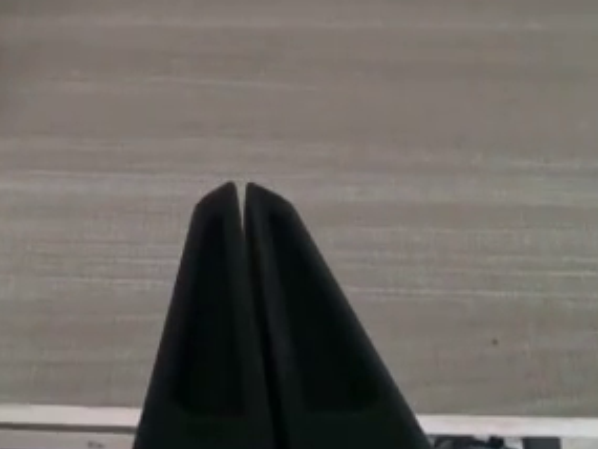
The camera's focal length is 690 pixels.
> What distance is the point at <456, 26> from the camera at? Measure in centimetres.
Approximately 49.7 centimetres.
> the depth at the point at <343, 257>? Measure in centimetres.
The point at <343, 257> sits about 38.3 centimetres away.
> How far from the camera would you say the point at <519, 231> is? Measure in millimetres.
Approximately 410 millimetres.
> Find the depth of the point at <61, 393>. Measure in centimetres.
The point at <61, 393> sits about 31.6 centimetres away.
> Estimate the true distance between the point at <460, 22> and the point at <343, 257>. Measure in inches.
About 8.4 inches, straight-line.
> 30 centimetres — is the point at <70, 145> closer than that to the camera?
No
